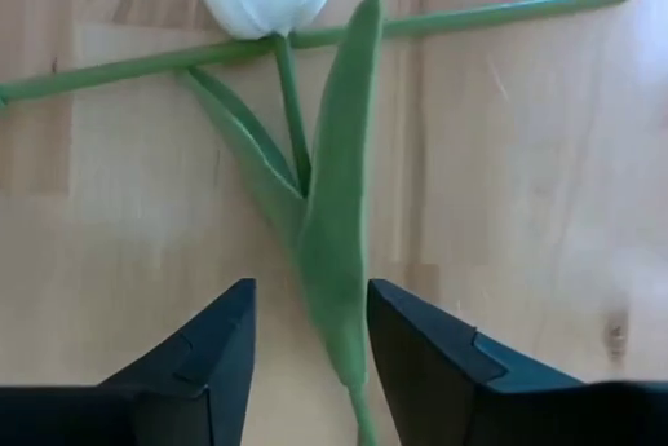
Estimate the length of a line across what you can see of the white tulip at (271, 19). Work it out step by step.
Actual size ≈ 2.7 cm
Endpoints: (216, 19), (313, 19)
Apparent size = 313 - 216 = 97 px
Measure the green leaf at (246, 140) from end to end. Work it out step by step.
Actual size ≈ 5.0 cm
Endpoints: (206, 73), (299, 228)
Apparent size = √((299 - 206)² + (228 - 73)²) = 181 px
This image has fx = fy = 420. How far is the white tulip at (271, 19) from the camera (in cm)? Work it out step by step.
Depth = focal length · actual size / apparent size = 420 · 2.7 / 97 = 11.7 cm
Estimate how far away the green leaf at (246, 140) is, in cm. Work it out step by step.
Depth = focal length · actual size / apparent size = 420 · 5.0 / 181 = 11.6 cm
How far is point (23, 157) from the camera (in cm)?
11.4
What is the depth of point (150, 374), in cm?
6.0
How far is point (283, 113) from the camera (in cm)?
11.6
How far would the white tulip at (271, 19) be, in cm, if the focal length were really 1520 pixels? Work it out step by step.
Depth = focal length · actual size / apparent size = 1520 · 2.7 / 97 = 42.3 cm
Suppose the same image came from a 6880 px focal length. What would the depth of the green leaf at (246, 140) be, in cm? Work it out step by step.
Depth = focal length · actual size / apparent size = 6880 · 5.0 / 181 = 190.1 cm
